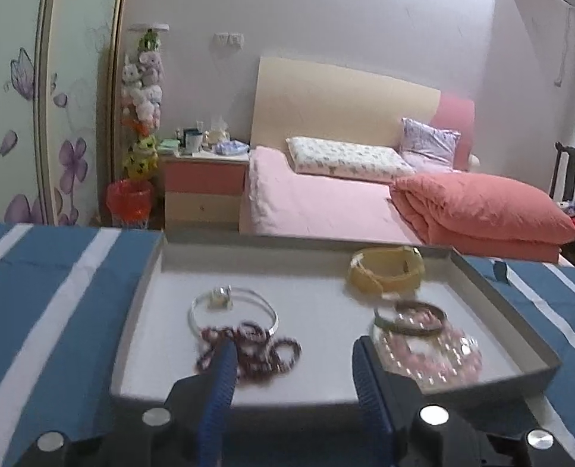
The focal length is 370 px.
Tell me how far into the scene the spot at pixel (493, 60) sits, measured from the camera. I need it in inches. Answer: 84.1 inches.
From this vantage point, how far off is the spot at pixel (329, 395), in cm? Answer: 22.6 centimeters.
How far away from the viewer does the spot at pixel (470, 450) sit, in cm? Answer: 6.0 centimeters.
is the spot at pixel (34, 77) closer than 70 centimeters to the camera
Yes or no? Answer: No.
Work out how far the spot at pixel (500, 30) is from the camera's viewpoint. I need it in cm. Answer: 204.0 centimeters.
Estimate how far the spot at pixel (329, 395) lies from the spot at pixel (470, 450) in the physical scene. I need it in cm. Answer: 17.9 centimeters.
